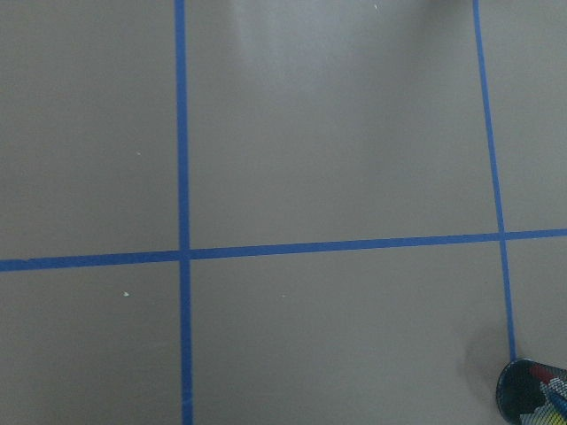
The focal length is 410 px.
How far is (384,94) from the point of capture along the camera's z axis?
1.626 ft

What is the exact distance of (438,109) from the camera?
52.0cm

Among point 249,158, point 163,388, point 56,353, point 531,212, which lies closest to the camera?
point 56,353

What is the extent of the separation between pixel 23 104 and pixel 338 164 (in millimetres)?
313

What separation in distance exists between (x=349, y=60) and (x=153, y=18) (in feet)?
0.72

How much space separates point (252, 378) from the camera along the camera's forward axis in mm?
406

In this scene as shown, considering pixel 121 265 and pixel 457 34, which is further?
pixel 457 34

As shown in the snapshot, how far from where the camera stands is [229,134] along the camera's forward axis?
1.396 feet

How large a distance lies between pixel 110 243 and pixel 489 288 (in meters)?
0.44

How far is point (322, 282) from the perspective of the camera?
0.44m

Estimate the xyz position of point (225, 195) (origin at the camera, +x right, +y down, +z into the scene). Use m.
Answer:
(-0.059, -0.019, 0.417)

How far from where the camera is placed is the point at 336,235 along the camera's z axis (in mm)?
453

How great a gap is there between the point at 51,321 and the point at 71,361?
39 millimetres

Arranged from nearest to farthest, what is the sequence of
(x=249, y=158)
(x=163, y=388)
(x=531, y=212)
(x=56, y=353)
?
(x=56, y=353), (x=163, y=388), (x=249, y=158), (x=531, y=212)

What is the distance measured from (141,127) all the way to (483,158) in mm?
421

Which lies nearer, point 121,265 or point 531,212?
point 121,265

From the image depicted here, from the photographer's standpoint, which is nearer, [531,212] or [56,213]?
[56,213]

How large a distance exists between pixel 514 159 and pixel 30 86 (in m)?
0.57

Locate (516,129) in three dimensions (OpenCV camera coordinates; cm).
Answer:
(31.9, -11.5, 56.0)

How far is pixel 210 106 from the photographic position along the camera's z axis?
0.42 metres

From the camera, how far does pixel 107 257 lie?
0.37 metres

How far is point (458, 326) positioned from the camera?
1.615ft

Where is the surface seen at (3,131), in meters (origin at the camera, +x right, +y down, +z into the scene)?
(-0.244, -0.072, 0.358)
